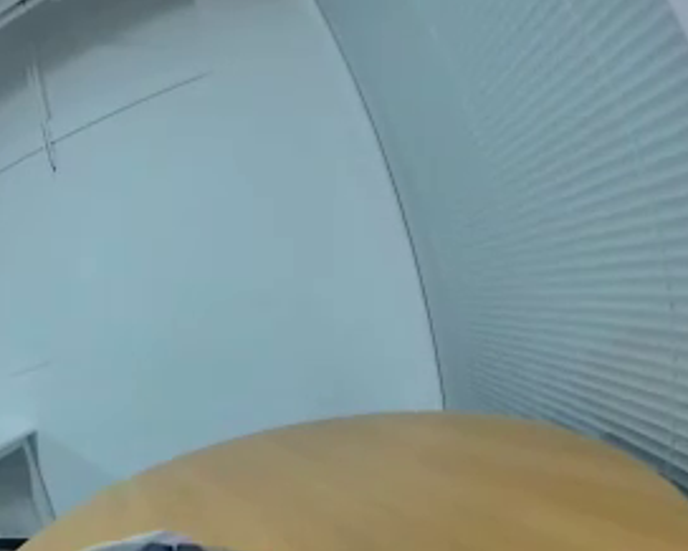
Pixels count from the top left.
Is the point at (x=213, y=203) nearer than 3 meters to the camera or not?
yep
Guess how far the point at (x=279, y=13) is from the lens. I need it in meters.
Around 1.823 meters.
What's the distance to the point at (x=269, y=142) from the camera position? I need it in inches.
Somewhere near 68.5 inches.
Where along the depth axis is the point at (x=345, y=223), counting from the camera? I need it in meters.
1.725 meters from the camera.
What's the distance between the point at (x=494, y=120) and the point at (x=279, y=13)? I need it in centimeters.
Around 150.2 centimeters.
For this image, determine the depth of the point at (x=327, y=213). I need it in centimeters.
The camera is 172.4 centimeters from the point at (x=327, y=213).
